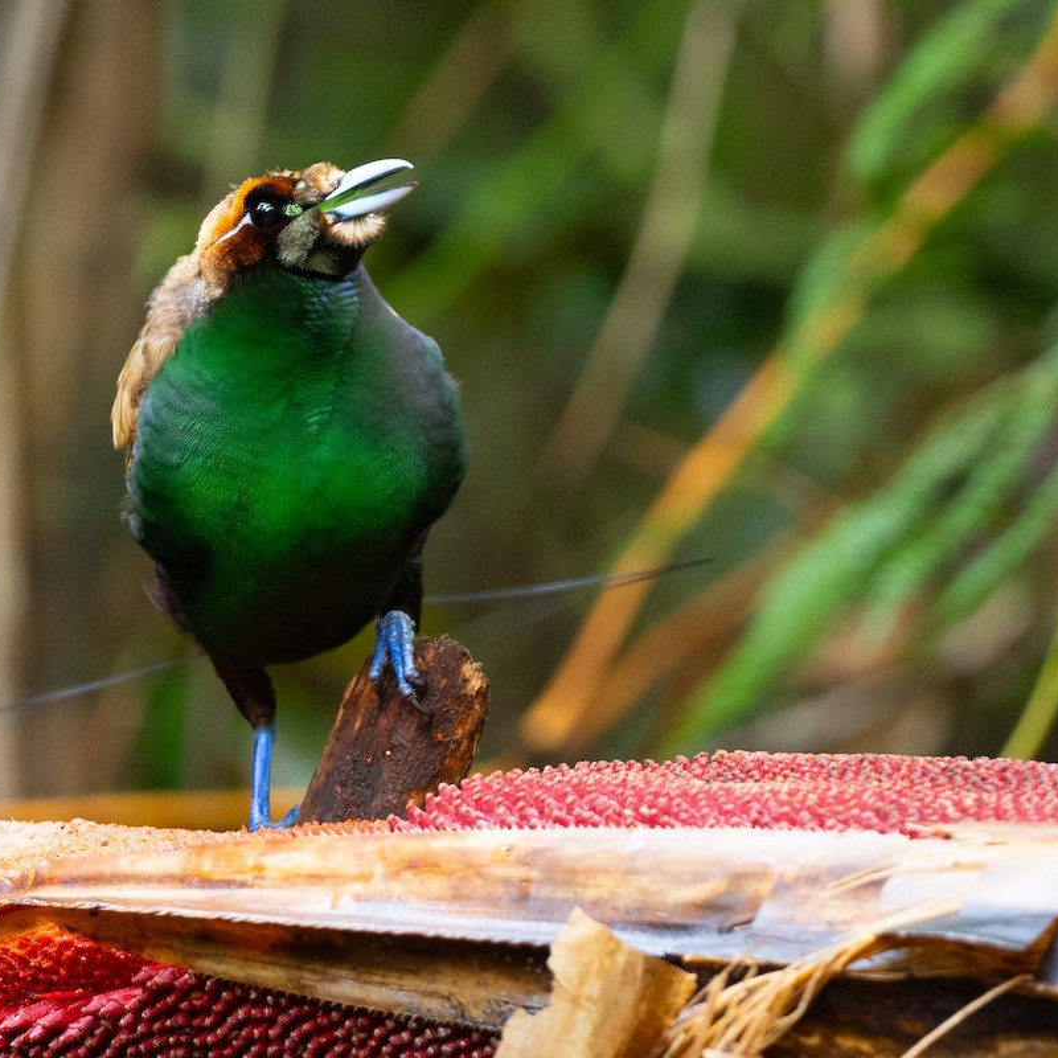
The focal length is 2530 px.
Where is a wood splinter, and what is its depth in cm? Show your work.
Pixel: (400, 739)
Endpoints: (303, 821), (478, 667)
Size in pixels = sqrt((478 - 303)^2 + (821 - 667)^2) = 233 px
True size ≈ 4.9 cm
Depth = focal length * true size / size in pixels = 2530 * 4.9 / 233 = 53.2 cm
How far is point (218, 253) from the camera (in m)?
0.569
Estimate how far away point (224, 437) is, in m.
0.573
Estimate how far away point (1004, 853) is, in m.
0.397
